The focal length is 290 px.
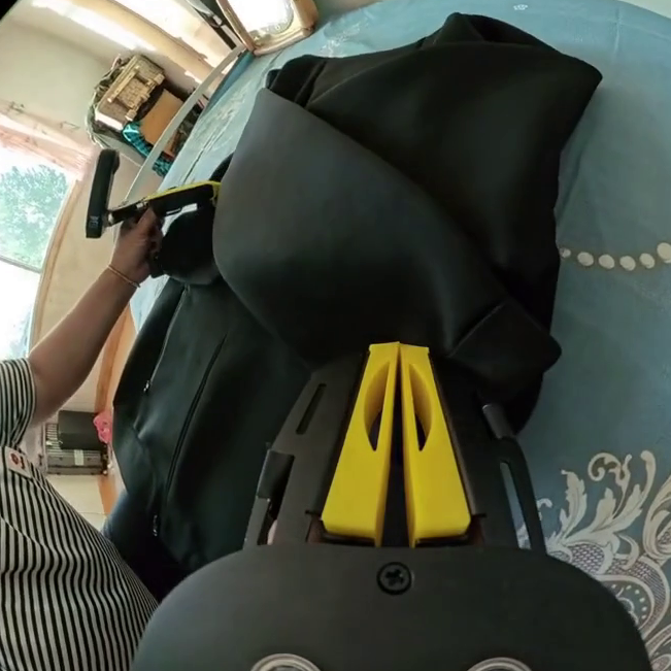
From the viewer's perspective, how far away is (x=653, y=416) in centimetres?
10.1

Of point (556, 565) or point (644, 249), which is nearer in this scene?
point (556, 565)

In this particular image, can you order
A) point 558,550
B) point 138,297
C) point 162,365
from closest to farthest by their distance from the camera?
point 558,550 → point 162,365 → point 138,297

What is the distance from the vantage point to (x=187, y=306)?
455 mm

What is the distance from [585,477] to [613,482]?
0.80 inches

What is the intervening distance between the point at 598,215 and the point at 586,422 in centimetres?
15.6

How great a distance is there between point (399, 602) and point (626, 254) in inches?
9.50

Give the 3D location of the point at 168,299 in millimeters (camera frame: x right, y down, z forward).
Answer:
(-312, -69, 501)

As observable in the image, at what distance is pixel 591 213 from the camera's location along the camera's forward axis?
6.00 inches

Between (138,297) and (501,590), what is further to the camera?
(138,297)

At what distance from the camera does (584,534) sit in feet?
0.36

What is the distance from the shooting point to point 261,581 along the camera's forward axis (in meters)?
0.04

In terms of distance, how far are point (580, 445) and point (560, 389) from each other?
41mm

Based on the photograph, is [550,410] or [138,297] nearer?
[550,410]

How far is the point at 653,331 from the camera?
11.2 cm

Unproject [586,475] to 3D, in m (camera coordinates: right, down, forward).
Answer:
(0.156, 0.089, 0.122)

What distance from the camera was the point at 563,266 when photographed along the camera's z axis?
6.35 inches

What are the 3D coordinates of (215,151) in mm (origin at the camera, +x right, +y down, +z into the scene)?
(-341, -489, 675)

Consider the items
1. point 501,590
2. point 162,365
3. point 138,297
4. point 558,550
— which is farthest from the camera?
point 138,297

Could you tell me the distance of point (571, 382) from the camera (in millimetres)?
144

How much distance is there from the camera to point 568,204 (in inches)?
6.50

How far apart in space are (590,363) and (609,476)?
78 mm
